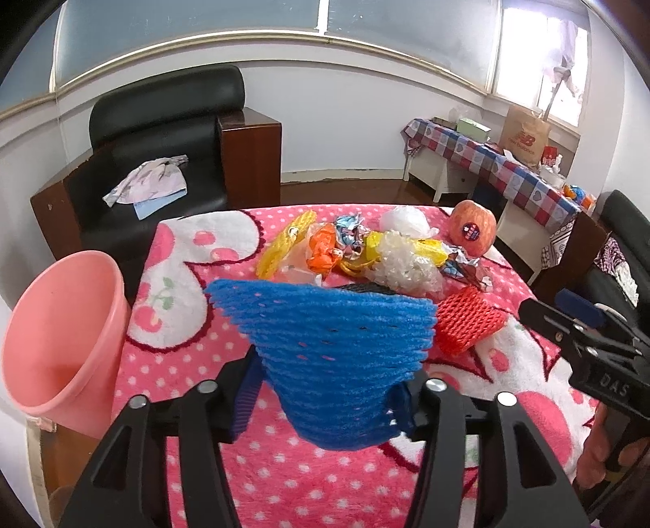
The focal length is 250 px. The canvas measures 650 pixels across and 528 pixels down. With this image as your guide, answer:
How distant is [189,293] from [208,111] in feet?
3.570

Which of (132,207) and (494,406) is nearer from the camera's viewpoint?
(494,406)

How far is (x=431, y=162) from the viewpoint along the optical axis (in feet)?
4.968

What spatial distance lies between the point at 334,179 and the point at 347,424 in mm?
1748

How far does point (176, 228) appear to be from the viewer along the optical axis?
29.8cm

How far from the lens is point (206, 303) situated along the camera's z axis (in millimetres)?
227

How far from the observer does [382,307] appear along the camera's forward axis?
0.075 m

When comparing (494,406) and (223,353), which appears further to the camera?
(223,353)

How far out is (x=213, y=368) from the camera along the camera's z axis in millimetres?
181

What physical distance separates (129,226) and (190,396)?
0.756 meters

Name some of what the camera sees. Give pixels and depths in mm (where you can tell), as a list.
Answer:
- blue foam net [336, 358]
- pink bin [61, 337]
- pink table cover [183, 358]: 182 mm

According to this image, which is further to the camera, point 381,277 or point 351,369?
point 381,277

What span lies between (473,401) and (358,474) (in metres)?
0.112

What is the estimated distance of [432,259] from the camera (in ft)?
0.820

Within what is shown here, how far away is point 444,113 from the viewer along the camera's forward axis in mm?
1507

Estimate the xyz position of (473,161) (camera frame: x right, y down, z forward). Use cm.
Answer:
(88.2, -67.1, 116.9)

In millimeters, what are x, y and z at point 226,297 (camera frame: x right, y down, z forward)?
(-34, 8, 84)

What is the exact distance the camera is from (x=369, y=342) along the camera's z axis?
76 mm
